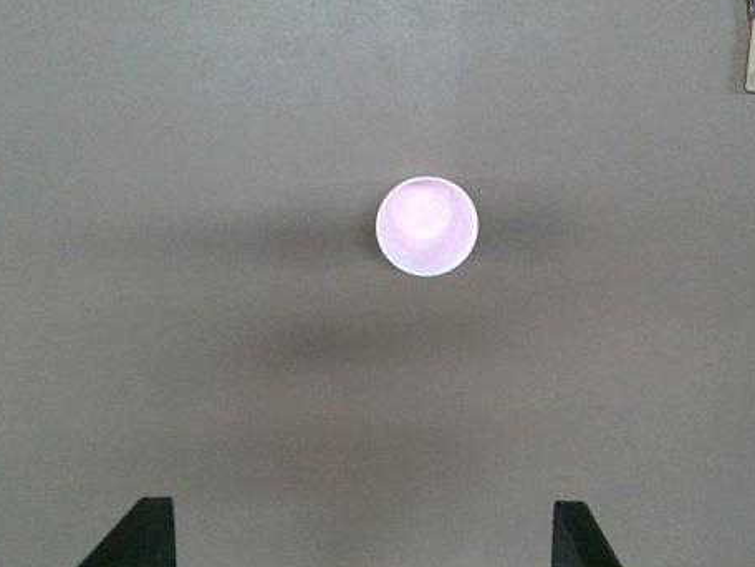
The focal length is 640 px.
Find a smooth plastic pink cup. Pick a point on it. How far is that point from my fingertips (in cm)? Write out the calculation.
Where the fingertips would meet: at (367, 515), depth ≈ 16.4 cm
Smooth plastic pink cup: at (426, 219), depth ≈ 56.0 cm
Ahead = object depth − fingertip depth = 56.0 − 16.4 = 39.6 cm
Right of the fingertips ≈ 2.7 cm
Down from the fingertips ≈ -10.8 cm
Total distance = √(ahead² + right² + down²) = √(39.6² + 2.7² + (-10.8)²) = 41.1 cm
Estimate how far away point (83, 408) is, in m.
0.592
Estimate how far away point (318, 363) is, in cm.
59.5
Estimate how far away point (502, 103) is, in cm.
54.5
